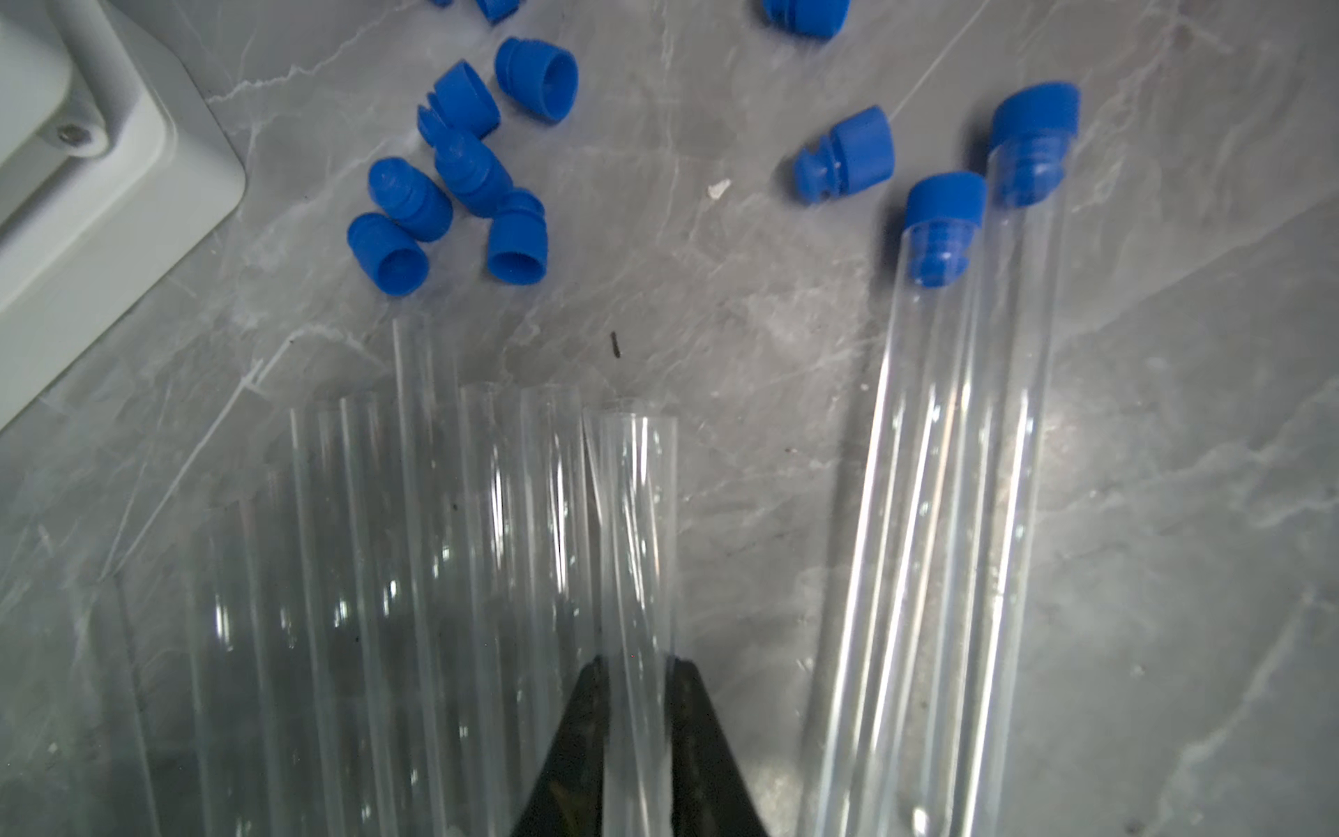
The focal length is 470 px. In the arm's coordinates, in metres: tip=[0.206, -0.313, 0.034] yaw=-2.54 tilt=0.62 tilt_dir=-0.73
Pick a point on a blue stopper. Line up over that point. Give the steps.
Blue stopper: at (946, 209)
Where the gripper would land: (650, 685)
Gap right in the picture ≈ 0.065 m
Gap up in the picture ≈ 0.094 m
Picture right, in the arm's axes = (cos(yaw), sin(yaw)) = (cos(-2.54), sin(-2.54)) = (-0.824, -0.566)
Picture up, in the arm's axes = (-sin(yaw), cos(yaw)) = (0.566, -0.824)
Move = gap right × picture right + gap up × picture up = 0.065 × (-0.824, -0.566) + 0.094 × (0.566, -0.824) = (0.000, -0.114) m
New position = tip + move = (0.206, -0.313) + (0.000, -0.114) = (0.206, -0.427) m
Distance to move = √(0.000² + (-0.114)²) = 0.114 m
Lined up to begin with (within 0.02 m)? 0.114 ≥ 0.02, so no
